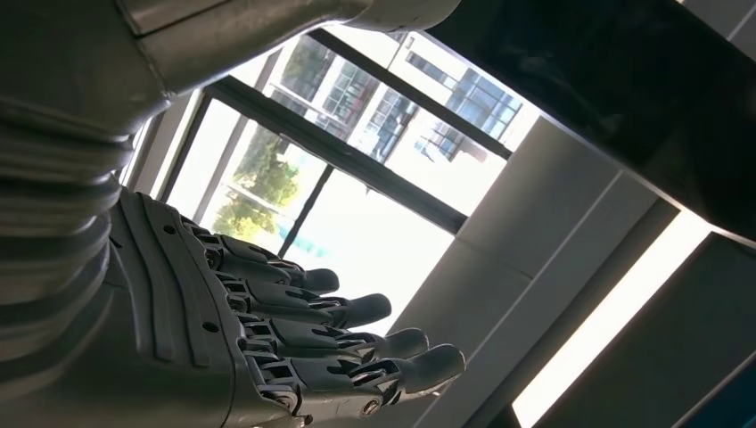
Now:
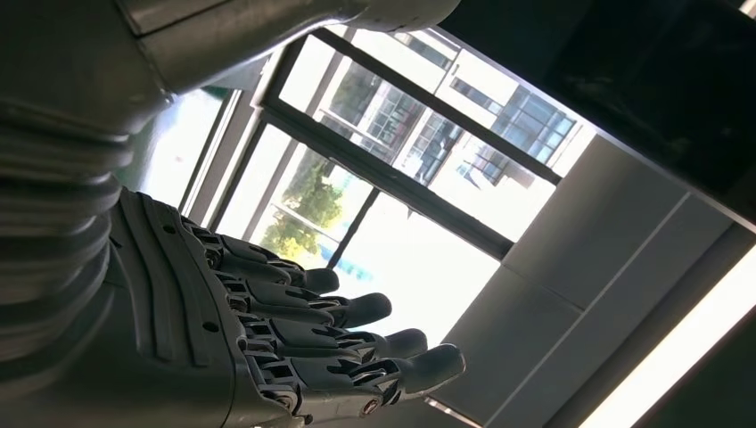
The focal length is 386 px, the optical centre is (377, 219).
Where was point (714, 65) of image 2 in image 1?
[640, 43]
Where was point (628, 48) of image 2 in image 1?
[562, 23]
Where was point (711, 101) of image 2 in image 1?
[638, 79]
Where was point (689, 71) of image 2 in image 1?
[618, 49]
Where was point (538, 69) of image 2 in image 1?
[475, 43]
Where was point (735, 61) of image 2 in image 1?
[658, 40]
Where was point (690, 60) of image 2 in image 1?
[619, 37]
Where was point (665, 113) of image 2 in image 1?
[596, 91]
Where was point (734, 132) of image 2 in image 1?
[657, 110]
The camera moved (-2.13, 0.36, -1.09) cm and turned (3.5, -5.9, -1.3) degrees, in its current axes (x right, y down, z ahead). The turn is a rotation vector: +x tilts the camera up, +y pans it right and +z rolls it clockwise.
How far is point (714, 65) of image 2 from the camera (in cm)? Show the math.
Match in image 1: (640, 43)
Lens distortion: small
With the camera's turn undone = (640, 43) rotated by (-3.5, 5.9, 1.3) degrees = (699, 65)
Parallax in x = 699 - 714 = -15 px
Pixels from centre = 699 - 377 = 322 px
Depth = (focal length * move right - pixels from centre * move ahead) / parallax = (386 * (-2.13) - 322 * (-1.09)) / (-15) = (-822.18 - (-350.98)) / (-15) = -471.2 / (-15) = 31.4 cm
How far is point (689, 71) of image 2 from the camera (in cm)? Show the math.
Match in image 1: (618, 49)
Lens distortion: small
With the camera's turn undone = (618, 49) rotated by (-3.5, 5.9, 1.3) degrees = (674, 71)
Parallax in x = 674 - 689 = -15 px
Pixels from centre = 674 - 377 = 297 px
Depth = (focal length * move right - pixels from centre * move ahead) / parallax = (386 * (-2.13) - 297 * (-1.09)) / (-15) = (-822.18 - (-323.73)) / (-15) = -498.45 / (-15) = 33.2 cm
